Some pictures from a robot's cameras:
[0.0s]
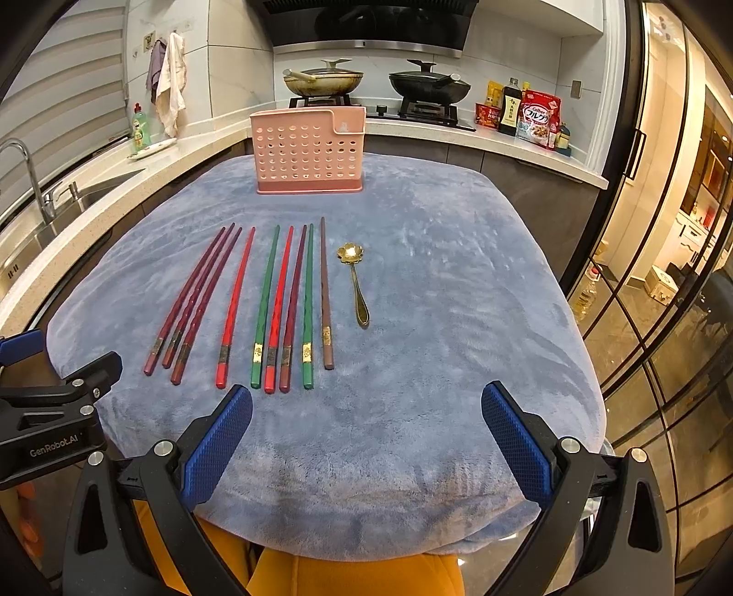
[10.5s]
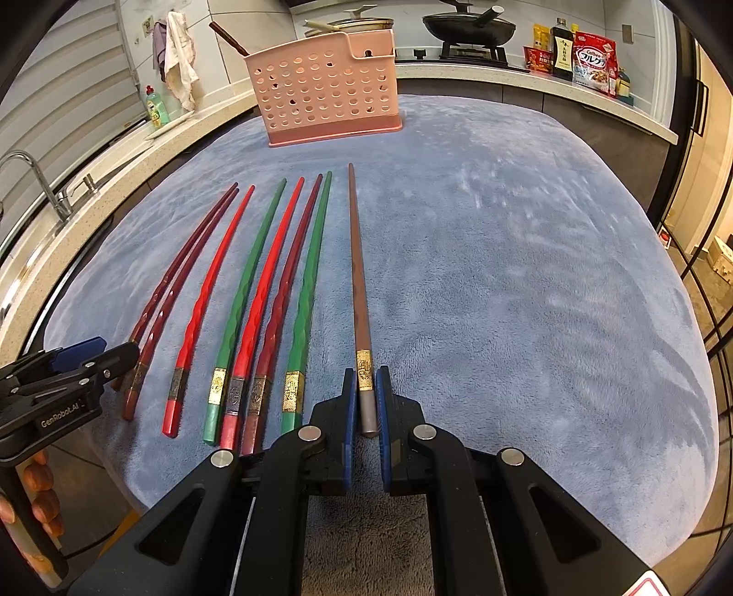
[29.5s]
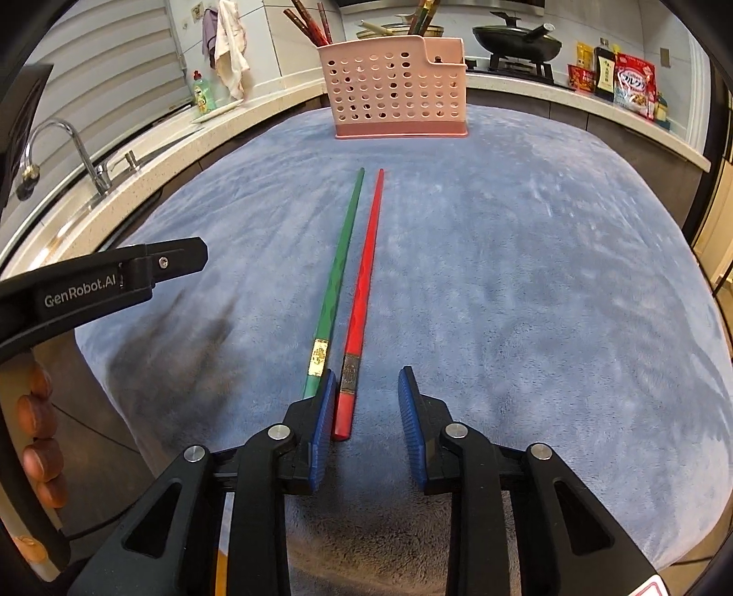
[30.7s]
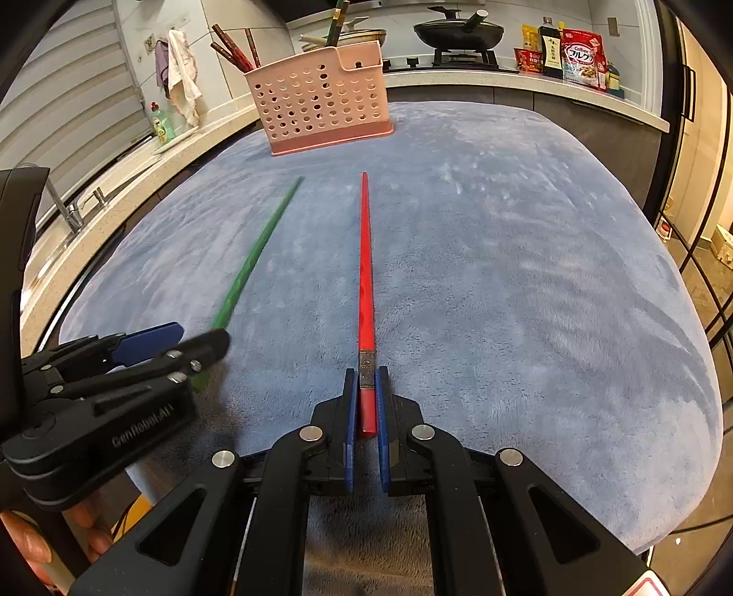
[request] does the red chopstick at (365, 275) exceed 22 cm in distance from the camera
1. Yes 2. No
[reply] 2. No
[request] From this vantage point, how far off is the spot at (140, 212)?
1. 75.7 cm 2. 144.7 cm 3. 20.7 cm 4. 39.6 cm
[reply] 4. 39.6 cm
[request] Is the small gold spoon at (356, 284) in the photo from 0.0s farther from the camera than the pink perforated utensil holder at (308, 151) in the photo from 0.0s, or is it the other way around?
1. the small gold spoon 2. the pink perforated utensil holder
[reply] 2. the pink perforated utensil holder
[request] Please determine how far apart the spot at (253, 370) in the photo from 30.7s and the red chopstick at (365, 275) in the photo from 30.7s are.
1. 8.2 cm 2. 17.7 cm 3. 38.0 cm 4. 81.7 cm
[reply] 1. 8.2 cm
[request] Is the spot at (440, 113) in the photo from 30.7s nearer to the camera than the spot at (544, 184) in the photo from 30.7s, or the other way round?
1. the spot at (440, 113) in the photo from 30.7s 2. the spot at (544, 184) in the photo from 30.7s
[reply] 2. the spot at (544, 184) in the photo from 30.7s
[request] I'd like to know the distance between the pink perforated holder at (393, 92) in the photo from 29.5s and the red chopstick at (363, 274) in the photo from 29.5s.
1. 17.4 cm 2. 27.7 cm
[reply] 2. 27.7 cm
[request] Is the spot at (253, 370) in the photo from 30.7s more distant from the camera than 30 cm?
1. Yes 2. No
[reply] 2. No
